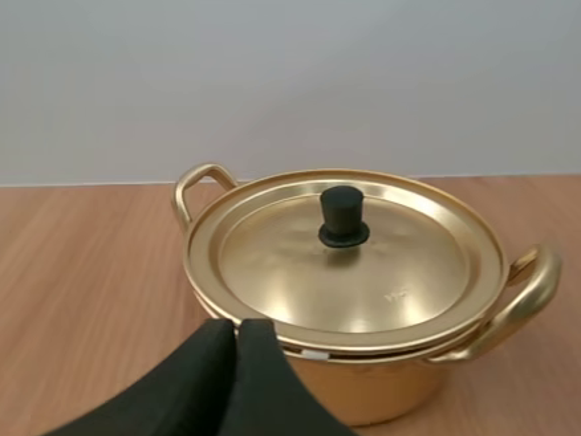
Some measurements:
So how far away from us is the spot at (97, 147) in this picture, in centimeters?
48.4
Between the spot at (466, 19) and the spot at (451, 85), what's the distance, in centimeters?
5.7
depth of the spot at (524, 257)
Measure in centimeters.
26.0
